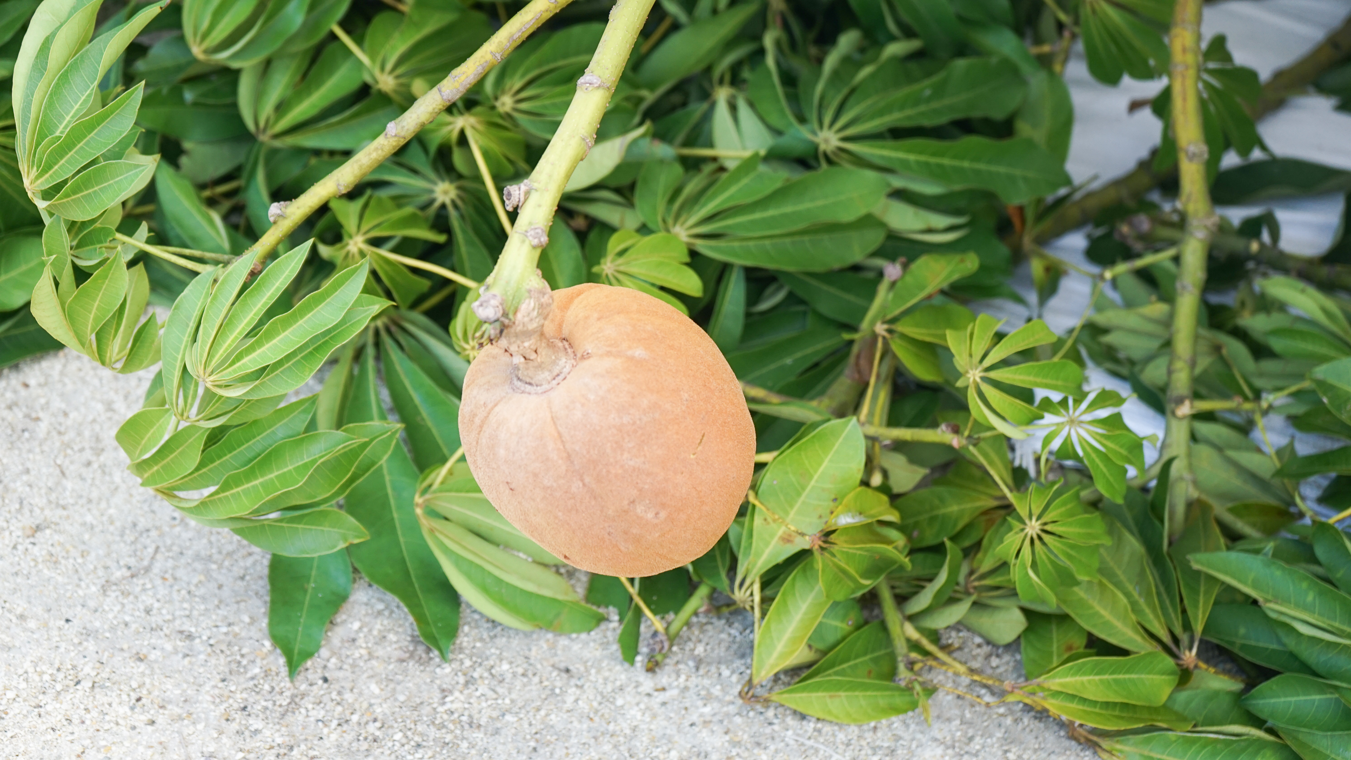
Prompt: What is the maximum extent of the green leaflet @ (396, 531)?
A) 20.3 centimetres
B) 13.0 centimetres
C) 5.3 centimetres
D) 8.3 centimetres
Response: B)

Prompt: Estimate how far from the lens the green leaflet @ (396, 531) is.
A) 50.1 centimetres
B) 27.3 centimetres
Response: A)

